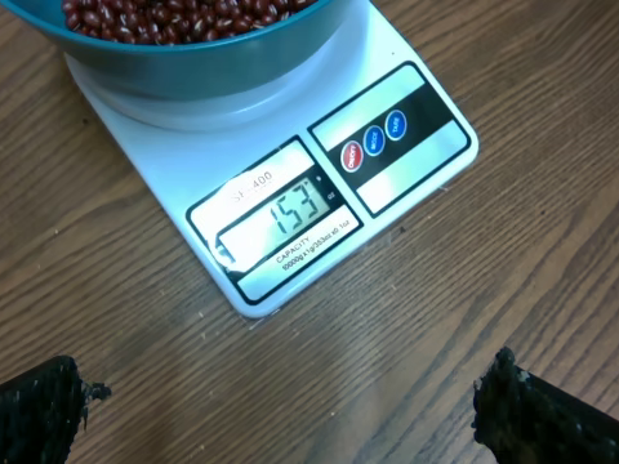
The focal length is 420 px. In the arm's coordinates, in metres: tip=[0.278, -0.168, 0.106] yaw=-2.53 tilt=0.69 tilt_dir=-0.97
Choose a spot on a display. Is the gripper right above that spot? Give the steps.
Display: at (286, 210)
Spot straight below the gripper: (284, 356)
Error right in the image ≈ -0.001 m
Error up in the image ≈ 0.069 m
Image right, in the arm's axes = (cos(yaw), sin(yaw)) = (cos(-2.53), sin(-2.53)) = (-0.819, -0.574)
Image up, in the arm's axes = (-sin(yaw), cos(yaw)) = (0.574, -0.819)
Move = error right × image right + error up × image up = -0.001 × (-0.819, -0.574) + 0.069 × (0.574, -0.819) = (0.040, -0.056) m
Target = tip + move = (0.278, -0.168) + (0.040, -0.056) = (0.318, -0.224) m
Distance to move = √(0.040² + (-0.056)²) = 0.069 m
Lined up (within 0.02 m)? 0.069 ≥ 0.02, so no
